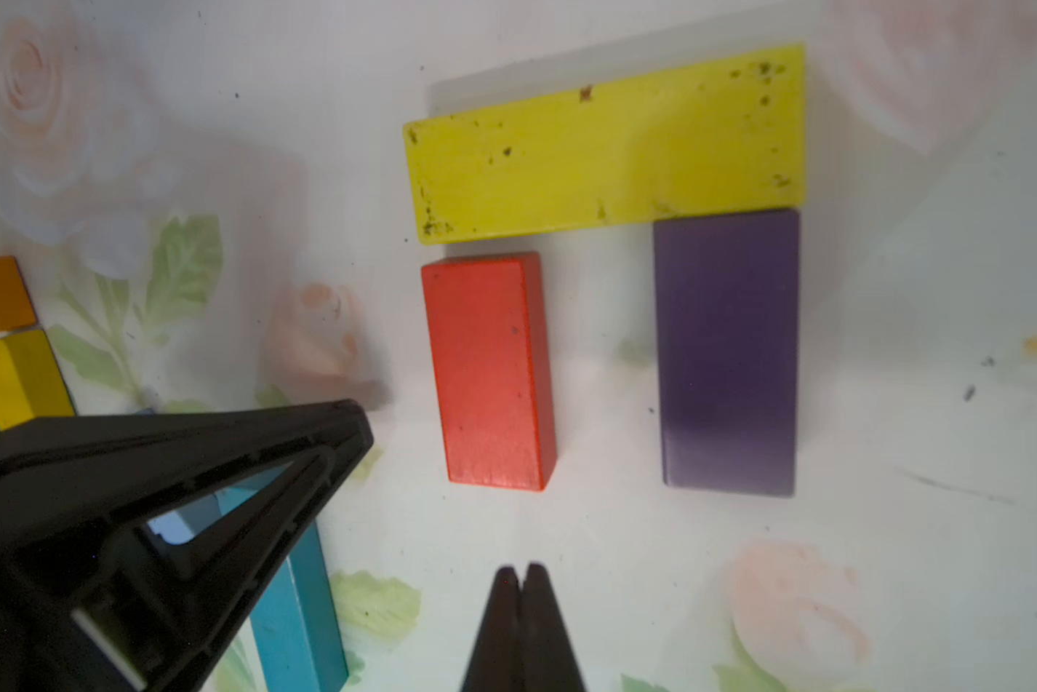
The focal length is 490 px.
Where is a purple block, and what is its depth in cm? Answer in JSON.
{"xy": [729, 351], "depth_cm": 10.9}
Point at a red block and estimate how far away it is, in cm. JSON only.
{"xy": [490, 369], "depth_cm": 13.1}
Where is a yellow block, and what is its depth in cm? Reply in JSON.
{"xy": [605, 143], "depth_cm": 10.9}
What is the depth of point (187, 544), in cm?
14.3
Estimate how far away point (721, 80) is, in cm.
9.9
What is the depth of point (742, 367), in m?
0.109
